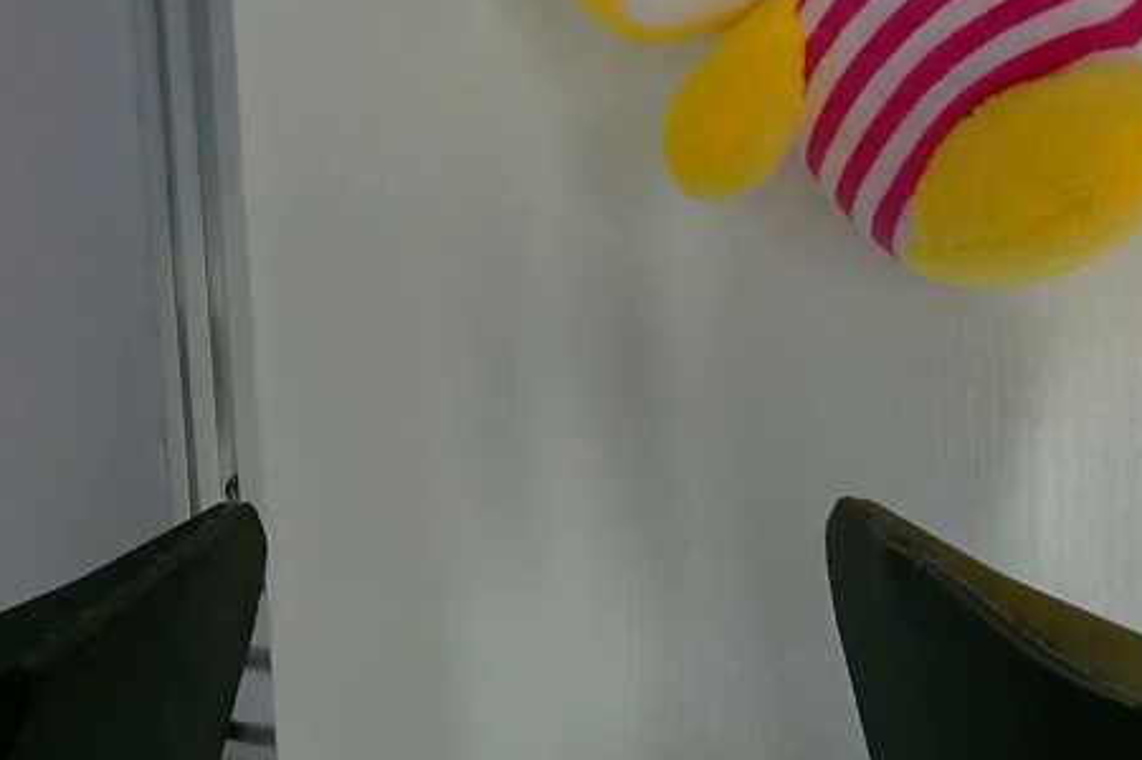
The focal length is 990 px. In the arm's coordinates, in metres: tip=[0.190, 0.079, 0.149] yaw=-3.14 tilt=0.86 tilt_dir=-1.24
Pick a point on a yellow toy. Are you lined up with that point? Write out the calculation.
Yellow toy: pixel (1014, 49)
Going straight down, the gripper lands at: (715, 434)
Gap right in the picture ≈ 0.068 m
Gap up in the picture ≈ 0.080 m
Picture right, in the arm's axes = (cos(yaw), sin(yaw)) = (cos(-3.14), sin(-3.14)) = (-1.000, -0.002)
Picture up, in the arm's axes = (-sin(yaw), cos(yaw)) = (0.002, -1.000)
Move = gap right × picture right + gap up × picture up = 0.068 × (-1.000, -0.002) + 0.080 × (0.002, -1.000) = (-0.068, -0.080) m
Goal = tip + move = (0.190, 0.079) + (-0.068, -0.080) = (0.122, -0.001) m
Distance to move = √((-0.068)² + (-0.080)²) = 0.105 m
Lined up (within 0.02 m)? 0.105 ≥ 0.02, so no
